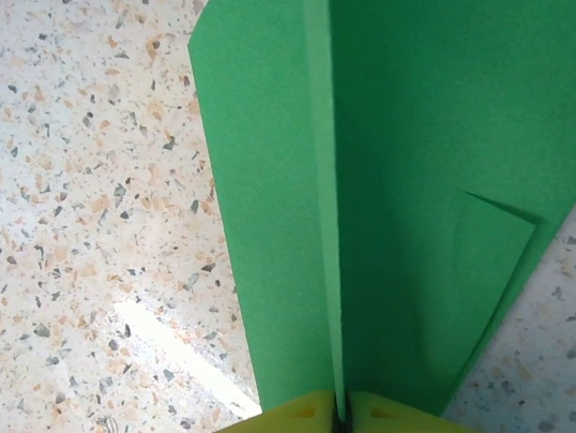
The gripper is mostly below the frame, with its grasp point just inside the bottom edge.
Query: At what distance from the camera does the green paper near (421,155) appear? Tell me briefly.
Result: I'd say 3.5 in.
Query: How far do the fingertips need to slide left or right to match up with the green paper near (421,155)? Tell me briefly.
Result: Looks like 0.6 in to the right.
Query: If I want the jaws centered on the green paper near (421,155) vertically in the wrist view, how far up or down do I go? Tell me briefly.
Result: Target offset 2.0 in up.
